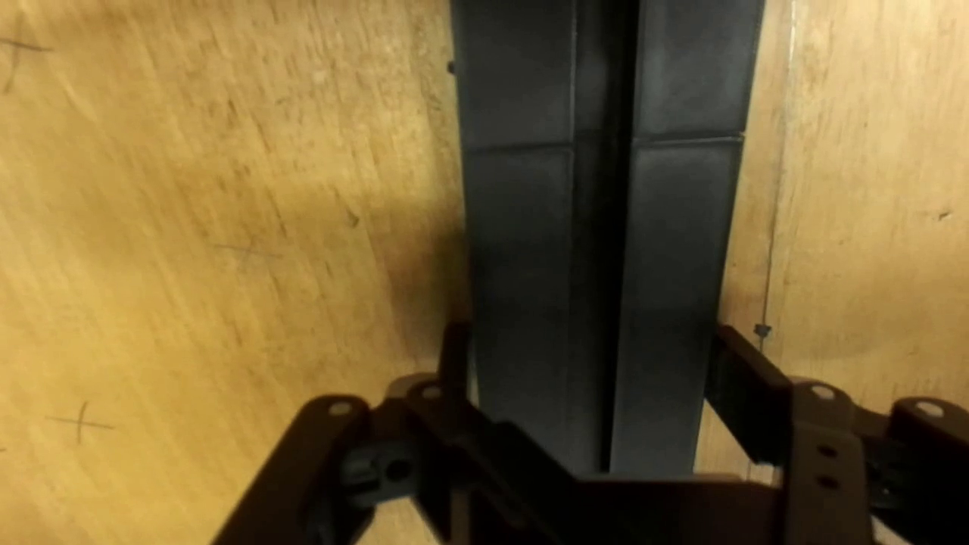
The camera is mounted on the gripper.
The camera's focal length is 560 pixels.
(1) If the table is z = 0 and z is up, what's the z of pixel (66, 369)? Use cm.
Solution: 0.0 cm.
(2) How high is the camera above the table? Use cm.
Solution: 13.7 cm.
